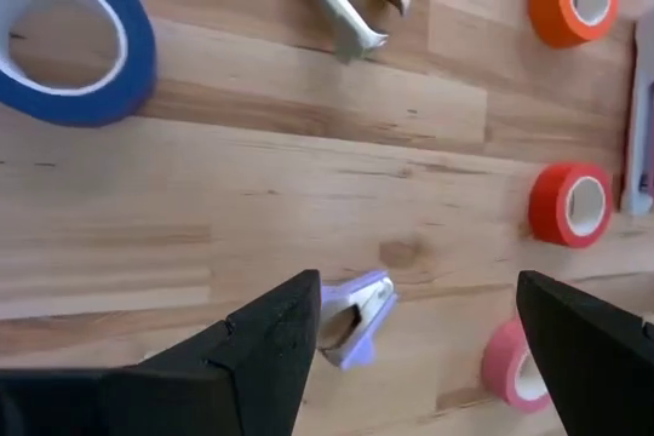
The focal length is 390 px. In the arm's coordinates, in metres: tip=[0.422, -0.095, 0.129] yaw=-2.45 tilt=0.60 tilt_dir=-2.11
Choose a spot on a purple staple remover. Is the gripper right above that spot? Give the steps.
Purple staple remover: pixel (355, 317)
Spot straight below the gripper: (283, 227)
Gap right in the image ~ 0.033 m
Gap up in the image ~ -0.052 m
Image right, in the arm's axes = (cos(yaw), sin(yaw)) = (cos(-2.45), sin(-2.45)) = (-0.770, -0.638)
Image up, in the arm's axes = (-sin(yaw), cos(yaw)) = (0.638, -0.770)
Move = gap right * image right + gap up * image up = 0.033 * (-0.770, -0.638) + (-0.052) * (0.638, -0.770) = (-0.059, 0.019) m
Target = tip + move = (0.422, -0.095) + (-0.059, 0.019) = (0.363, -0.076) m
Distance to move = sqrt((-0.059)**2 + 0.019**2) = 0.062 m
Lined up (within 0.02 m)? 0.062 >= 0.02, so no
